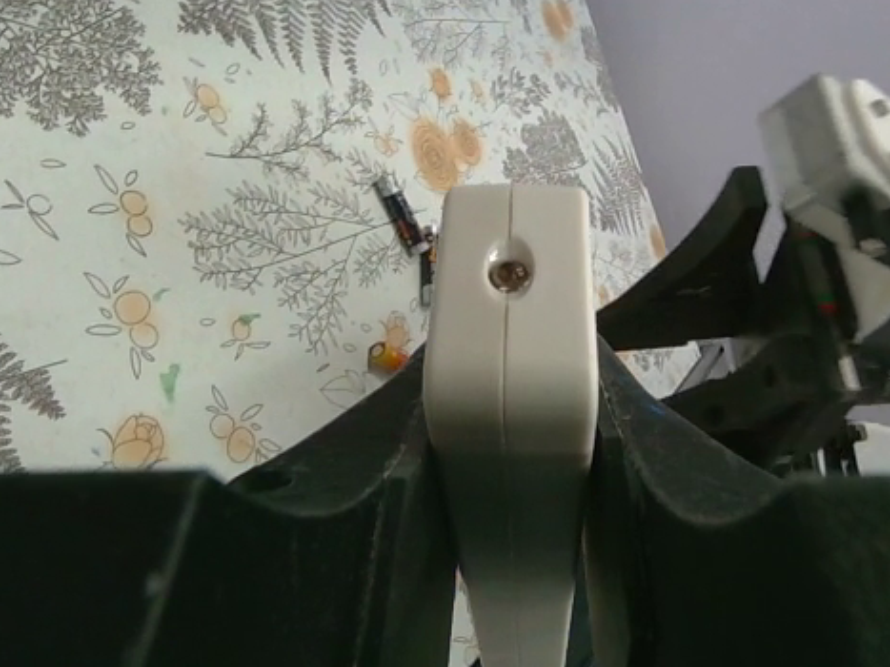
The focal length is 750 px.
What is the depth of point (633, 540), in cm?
6.9
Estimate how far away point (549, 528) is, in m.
0.099
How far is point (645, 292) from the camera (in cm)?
31.2
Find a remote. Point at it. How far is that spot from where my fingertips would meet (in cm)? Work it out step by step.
Where the fingertips would meet: at (521, 345), depth: about 14.9 cm
Remote: at (509, 363), depth: about 8.1 cm
Forward = object depth - fingertip depth = 8.1 - 14.9 = -6.8 cm
Right of the fingertips: about -0.1 cm
Down from the fingertips: about -0.6 cm
Total distance = sqrt(forward^2 + right^2 + down^2) = sqrt((-6.8)^2 + (-0.1)^2 + (-0.6)^2) = 6.8 cm
